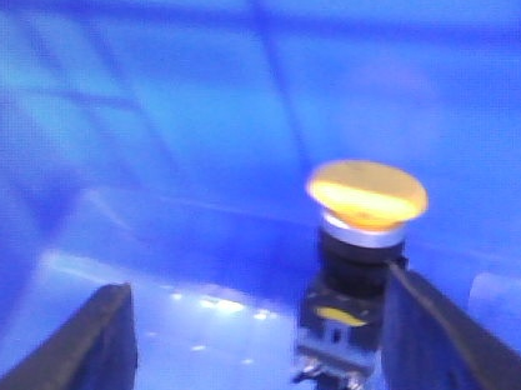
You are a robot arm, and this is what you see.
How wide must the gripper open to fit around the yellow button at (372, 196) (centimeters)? 3.8 cm
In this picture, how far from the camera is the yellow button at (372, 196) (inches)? 7.9 in
